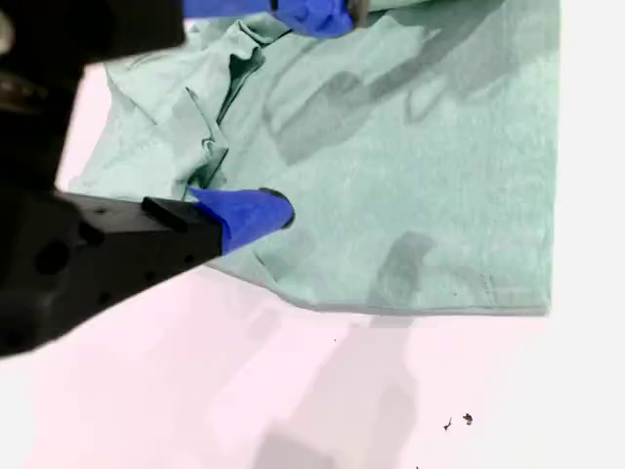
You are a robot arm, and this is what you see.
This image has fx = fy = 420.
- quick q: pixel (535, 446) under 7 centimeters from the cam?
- Nope
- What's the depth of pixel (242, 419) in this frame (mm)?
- Around 183 millimeters
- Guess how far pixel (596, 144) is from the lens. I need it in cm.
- Around 14.6 centimeters
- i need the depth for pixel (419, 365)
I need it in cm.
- Around 15.2 centimeters
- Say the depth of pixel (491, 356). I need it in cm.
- Around 14.0 centimeters
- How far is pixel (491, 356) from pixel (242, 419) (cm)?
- Around 11.0 centimeters
